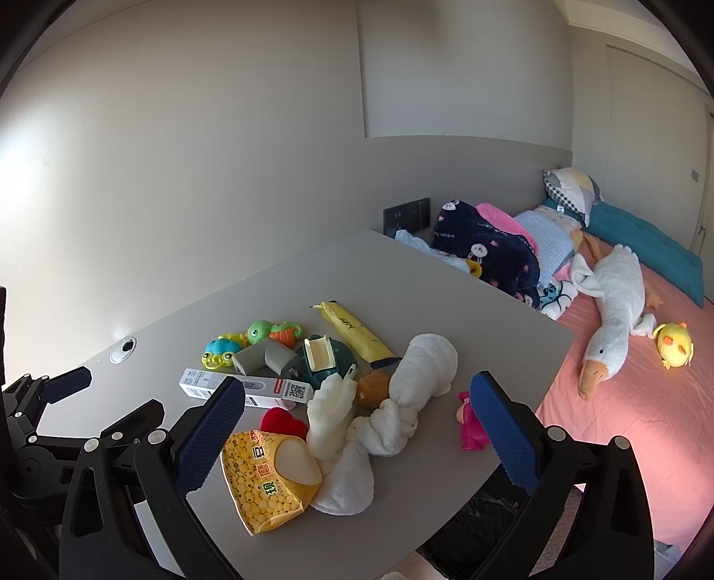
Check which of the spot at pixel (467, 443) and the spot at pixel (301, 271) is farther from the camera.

The spot at pixel (301, 271), I'd say.

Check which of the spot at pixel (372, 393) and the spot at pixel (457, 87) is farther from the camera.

The spot at pixel (457, 87), I'd say.

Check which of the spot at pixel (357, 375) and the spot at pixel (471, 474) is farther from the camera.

The spot at pixel (357, 375), I'd say.

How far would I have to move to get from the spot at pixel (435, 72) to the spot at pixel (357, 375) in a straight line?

About 758 millimetres apart.

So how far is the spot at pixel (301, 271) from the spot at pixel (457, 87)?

It's about 708 millimetres.

